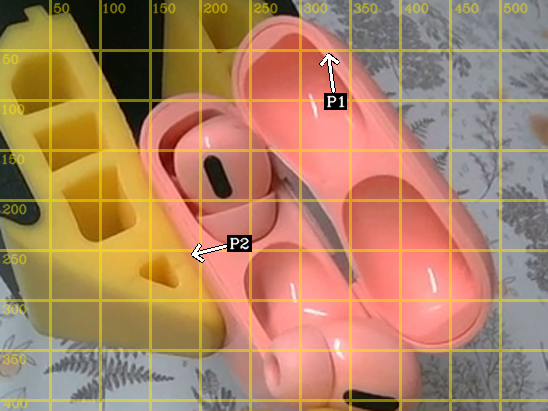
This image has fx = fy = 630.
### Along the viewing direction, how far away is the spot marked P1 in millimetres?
100

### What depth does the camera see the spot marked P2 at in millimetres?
101

